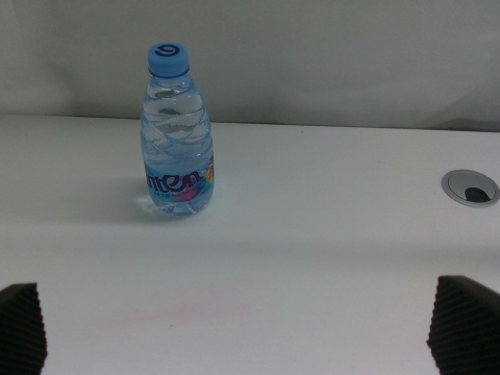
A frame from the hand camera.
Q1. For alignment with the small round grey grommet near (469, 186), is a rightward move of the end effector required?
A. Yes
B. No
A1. A

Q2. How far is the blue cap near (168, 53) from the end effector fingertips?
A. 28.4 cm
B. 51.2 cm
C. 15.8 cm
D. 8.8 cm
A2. A

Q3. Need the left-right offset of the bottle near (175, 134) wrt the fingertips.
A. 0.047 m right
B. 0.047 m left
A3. B

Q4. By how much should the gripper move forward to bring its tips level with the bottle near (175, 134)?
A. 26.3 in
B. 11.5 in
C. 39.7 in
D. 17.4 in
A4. B

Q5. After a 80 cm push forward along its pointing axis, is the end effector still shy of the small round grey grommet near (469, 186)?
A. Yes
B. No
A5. B

